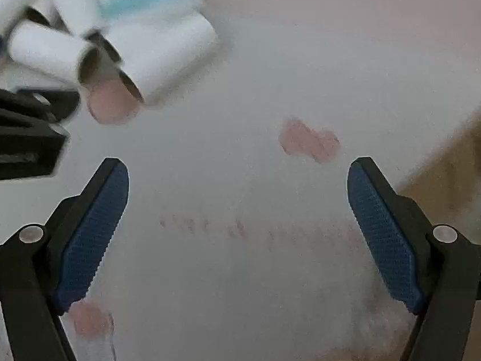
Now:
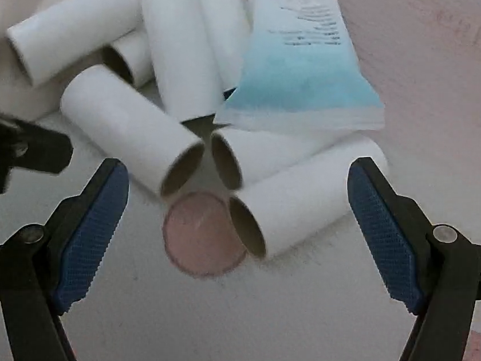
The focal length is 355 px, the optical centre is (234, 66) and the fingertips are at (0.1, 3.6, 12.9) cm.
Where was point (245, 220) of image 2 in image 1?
[130, 84]
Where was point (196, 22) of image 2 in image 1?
out of view
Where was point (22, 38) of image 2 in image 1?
out of view
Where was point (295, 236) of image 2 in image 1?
[160, 83]
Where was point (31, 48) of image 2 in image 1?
out of view
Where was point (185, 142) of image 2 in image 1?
[85, 49]
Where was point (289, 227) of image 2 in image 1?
[156, 79]
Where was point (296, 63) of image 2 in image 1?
out of view
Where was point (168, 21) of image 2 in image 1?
out of view
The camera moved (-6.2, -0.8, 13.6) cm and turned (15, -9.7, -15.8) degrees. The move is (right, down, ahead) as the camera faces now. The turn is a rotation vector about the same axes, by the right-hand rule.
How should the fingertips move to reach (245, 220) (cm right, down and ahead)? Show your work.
In image 1: (130, 84)
Lens distortion: too large to triangulate
Depth ~ 19.2 cm
Right of the camera ~ 0.7 cm
Down from the camera ~ 8.9 cm
From the fingertips = (right, down, depth) - fingertips = (0.7, 8.9, 19.2) - (0.1, 3.6, 12.9) = (0.6, 5.3, 6.3) cm
Between the fingers? no
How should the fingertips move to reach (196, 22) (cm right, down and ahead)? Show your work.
In image 1: out of view, so can't triangulate
Depth ~ 24.6 cm
Right of the camera = (x - centre x) * depth / focal length = (196 - 234) * 24.6 / 355 = -2.6 cm
Down from the camera = (y - centre y) * depth / focal length = (22 - 66) * 24.6 / 355 = -3.0 cm
From the fingertips = (right, down, depth) - fingertips = (-2.6, -3.0, 24.6) - (0.1, 3.6, 12.9) = (-2.7, -6.6, 11.7) cm
Between the fingers? no
